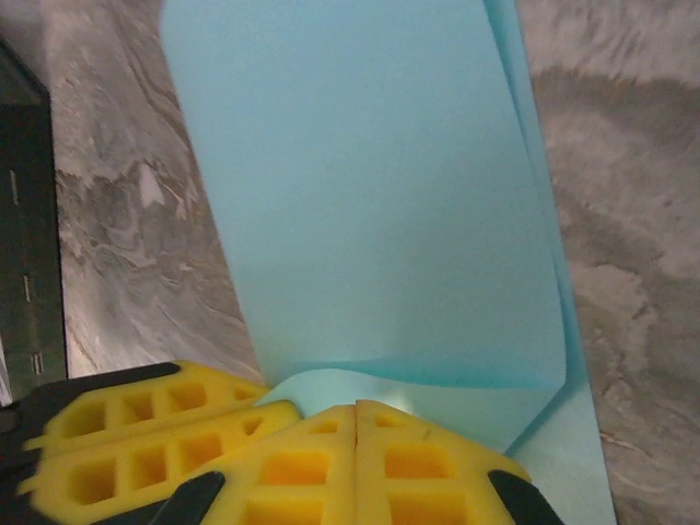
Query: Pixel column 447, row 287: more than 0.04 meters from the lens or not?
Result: Yes
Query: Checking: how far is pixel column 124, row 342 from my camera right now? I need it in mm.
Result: 240 millimeters
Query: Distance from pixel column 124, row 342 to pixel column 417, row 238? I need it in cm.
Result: 21 centimeters
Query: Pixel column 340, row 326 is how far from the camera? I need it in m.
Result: 0.11 meters
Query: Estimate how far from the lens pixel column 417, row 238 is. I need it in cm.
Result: 9 centimeters
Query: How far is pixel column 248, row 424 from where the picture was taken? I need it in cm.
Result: 12 centimeters
